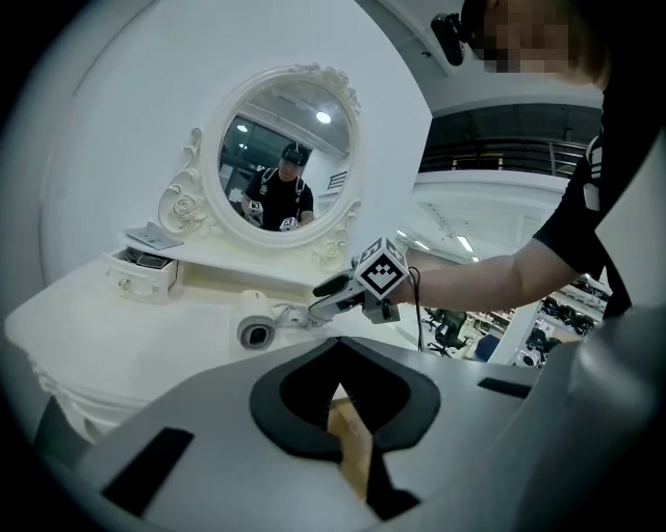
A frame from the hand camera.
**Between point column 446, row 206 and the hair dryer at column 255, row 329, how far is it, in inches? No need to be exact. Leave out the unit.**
155

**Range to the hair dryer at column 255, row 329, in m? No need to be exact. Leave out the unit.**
0.24

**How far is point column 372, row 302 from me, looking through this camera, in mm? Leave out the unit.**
265

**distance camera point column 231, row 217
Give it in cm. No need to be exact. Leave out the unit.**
41

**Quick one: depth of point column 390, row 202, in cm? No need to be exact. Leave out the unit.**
72

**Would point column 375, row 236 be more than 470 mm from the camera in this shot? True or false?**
true

